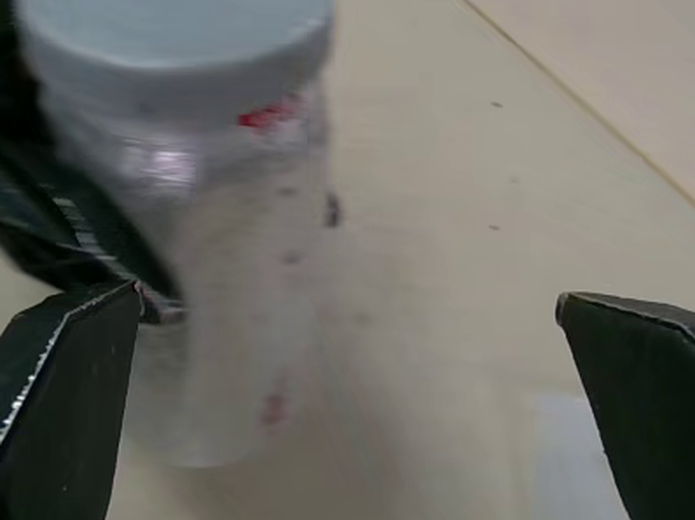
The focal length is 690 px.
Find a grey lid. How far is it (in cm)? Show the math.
Pixel: (196, 25)
Edge pixels: (16, 6), (328, 41)
Size in the image = √((328 - 16)² + (41 - 6)²) = 314 px
True size ≈ 5.1 cm
Distance from the camera = focal length · true size / size in the image = 690 · 5.1 / 314 = 11.2 cm
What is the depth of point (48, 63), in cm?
10.9
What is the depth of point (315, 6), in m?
0.118
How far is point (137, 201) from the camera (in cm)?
12.2
